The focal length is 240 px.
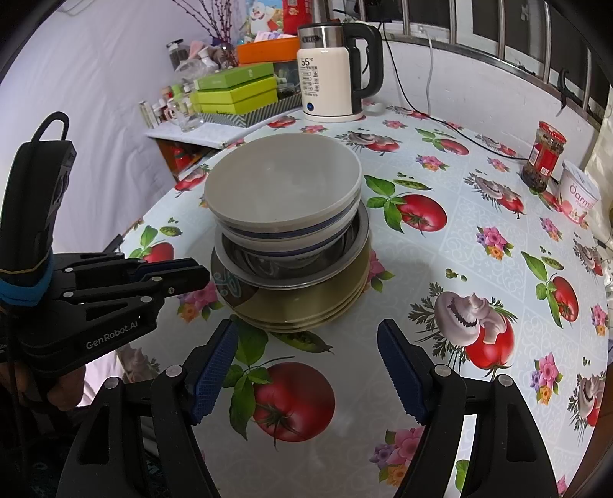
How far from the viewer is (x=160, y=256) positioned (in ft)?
0.91

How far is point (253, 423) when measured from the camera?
0.15 metres

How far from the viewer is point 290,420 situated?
0.15m

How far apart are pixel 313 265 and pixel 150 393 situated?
0.13 meters

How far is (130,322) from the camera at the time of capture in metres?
0.09

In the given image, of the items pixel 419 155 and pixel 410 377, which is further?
pixel 419 155

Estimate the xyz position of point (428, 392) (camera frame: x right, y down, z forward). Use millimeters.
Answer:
(42, 45, 64)

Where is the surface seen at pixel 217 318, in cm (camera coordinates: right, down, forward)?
(-8.6, 5.6, 21.4)

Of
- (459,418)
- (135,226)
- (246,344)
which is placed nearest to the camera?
(459,418)

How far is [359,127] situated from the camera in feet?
1.40

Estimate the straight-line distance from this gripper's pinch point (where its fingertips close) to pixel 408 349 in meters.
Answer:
0.06

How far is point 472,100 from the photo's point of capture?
1.361 feet

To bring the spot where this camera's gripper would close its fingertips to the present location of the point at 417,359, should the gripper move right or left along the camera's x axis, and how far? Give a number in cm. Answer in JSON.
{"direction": "right", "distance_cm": 4.2}

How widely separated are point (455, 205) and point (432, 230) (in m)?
0.07

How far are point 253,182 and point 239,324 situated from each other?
0.414 feet

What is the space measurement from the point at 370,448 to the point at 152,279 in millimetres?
196

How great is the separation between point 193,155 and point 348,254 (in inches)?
41.16

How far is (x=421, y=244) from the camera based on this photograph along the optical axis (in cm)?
23.5

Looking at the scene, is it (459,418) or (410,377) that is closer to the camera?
(459,418)

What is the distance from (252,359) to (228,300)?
5.5 cm

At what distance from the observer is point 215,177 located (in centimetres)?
15.8

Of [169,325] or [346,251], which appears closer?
[346,251]

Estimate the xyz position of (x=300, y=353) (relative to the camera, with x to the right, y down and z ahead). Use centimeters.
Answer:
(-0.4, 7.7, 18.7)

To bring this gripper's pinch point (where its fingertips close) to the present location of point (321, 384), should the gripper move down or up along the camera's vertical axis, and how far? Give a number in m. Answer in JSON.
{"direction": "down", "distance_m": 0.061}

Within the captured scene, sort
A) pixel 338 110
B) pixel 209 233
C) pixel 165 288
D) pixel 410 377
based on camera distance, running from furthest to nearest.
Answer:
pixel 338 110, pixel 209 233, pixel 165 288, pixel 410 377

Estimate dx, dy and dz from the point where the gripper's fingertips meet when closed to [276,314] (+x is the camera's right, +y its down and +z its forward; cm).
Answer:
(-2.4, 0.4, 4.6)

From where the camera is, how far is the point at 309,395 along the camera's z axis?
164 millimetres
